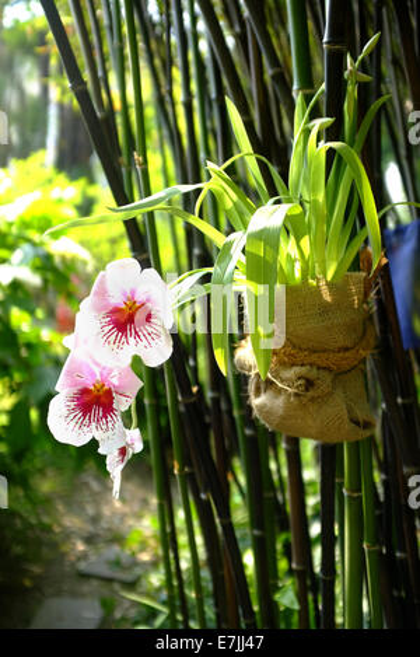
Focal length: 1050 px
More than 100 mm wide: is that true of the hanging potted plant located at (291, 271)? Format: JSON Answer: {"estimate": true}
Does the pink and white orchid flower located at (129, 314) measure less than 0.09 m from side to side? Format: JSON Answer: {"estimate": true}
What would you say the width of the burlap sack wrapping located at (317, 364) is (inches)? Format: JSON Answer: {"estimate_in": 4.1}
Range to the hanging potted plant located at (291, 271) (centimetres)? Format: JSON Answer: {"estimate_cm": 86.0}
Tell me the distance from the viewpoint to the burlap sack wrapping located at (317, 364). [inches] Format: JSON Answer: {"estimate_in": 34.1}
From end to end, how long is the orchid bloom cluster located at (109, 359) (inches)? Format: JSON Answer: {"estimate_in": 6.8}
